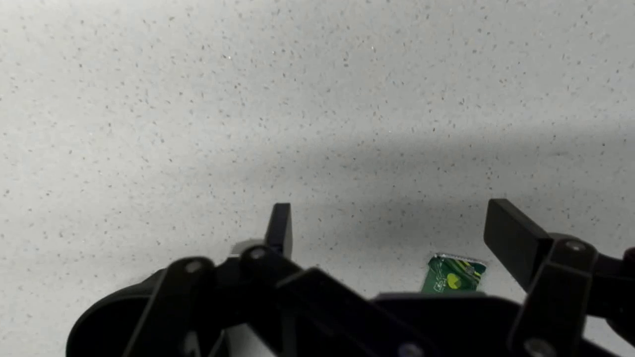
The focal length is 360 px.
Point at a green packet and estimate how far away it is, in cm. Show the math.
Pixel: (455, 273)
Opposite edges: (428, 272), (479, 282)
Size in pixels = √((479 - 428)² + (282 - 272)²) = 52 px
Actual size ≈ 4.8 cm
Distance from the camera = focal length · actual size / size in pixels = 360 · 4.8 / 52 = 33.2 cm
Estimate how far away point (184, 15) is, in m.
0.266
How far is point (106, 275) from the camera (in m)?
0.324
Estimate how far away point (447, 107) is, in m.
0.295
